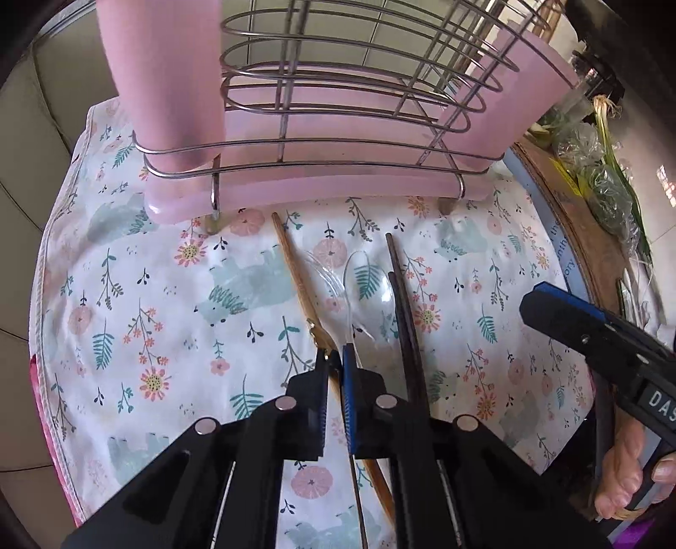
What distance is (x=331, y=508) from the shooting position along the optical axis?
0.355 feet

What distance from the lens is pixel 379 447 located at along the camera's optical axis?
6.6 centimetres

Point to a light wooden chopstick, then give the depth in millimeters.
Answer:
(301, 287), 149 millimeters

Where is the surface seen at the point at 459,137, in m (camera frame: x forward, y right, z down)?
(0.153, 0.090, -0.110)

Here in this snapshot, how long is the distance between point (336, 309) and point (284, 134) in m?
0.103

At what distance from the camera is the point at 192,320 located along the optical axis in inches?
5.19

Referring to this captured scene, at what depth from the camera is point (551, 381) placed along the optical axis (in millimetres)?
173

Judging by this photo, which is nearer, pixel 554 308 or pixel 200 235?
pixel 554 308

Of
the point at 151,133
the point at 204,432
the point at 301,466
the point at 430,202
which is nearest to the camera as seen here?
the point at 204,432

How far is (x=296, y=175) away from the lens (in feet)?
0.467

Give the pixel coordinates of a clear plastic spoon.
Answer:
(359, 275)

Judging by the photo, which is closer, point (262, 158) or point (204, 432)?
point (204, 432)

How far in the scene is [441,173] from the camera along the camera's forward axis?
0.170 metres

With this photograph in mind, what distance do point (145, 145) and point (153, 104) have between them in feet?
0.098

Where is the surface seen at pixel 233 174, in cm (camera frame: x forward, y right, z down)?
(13.1, -5.9, -6.4)

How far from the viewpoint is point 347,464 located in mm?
123

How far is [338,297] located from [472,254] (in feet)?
0.402

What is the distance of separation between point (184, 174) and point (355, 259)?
0.118 meters

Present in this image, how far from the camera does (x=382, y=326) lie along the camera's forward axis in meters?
0.158

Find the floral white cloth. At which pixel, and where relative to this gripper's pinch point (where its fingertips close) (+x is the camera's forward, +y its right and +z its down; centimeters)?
(148, 296), offset (-0.2, -11.4, -2.9)
